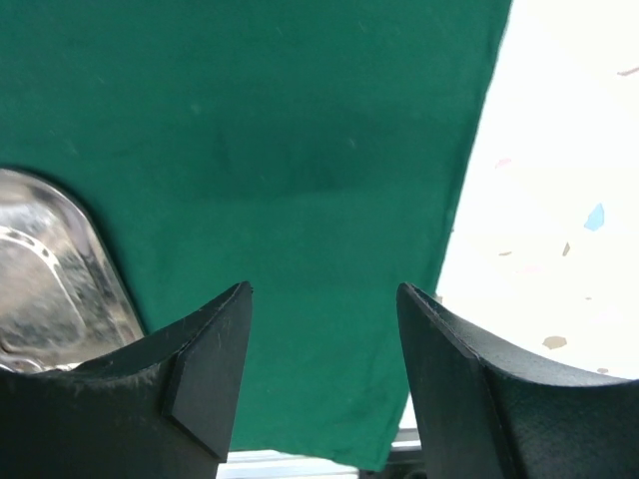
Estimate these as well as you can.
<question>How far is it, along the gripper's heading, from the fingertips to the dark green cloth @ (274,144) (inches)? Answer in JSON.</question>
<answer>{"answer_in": 2.9}</answer>
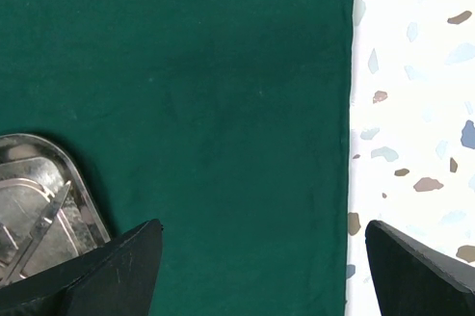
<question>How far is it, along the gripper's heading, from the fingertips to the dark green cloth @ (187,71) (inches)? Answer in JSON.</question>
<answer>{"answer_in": 5.2}</answer>
